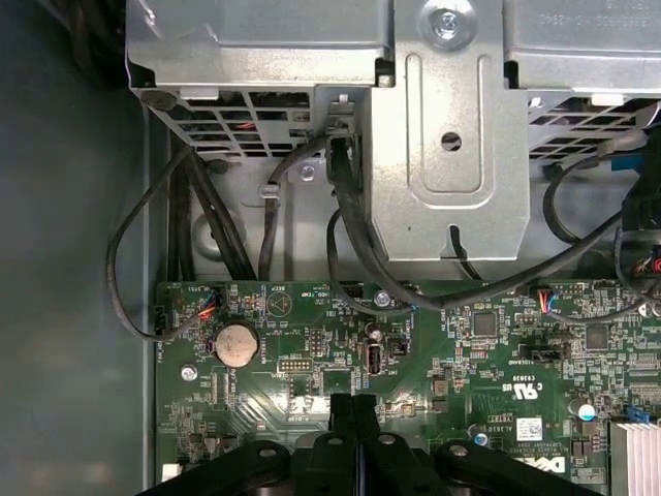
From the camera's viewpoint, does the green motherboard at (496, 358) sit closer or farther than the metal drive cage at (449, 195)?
Farther
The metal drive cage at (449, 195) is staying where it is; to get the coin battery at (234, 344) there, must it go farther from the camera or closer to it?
Closer
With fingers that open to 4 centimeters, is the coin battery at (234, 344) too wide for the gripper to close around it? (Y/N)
N
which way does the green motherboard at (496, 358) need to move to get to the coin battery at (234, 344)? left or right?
Left
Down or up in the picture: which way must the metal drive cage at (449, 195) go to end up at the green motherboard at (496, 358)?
Down
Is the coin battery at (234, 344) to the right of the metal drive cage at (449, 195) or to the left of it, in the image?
Left
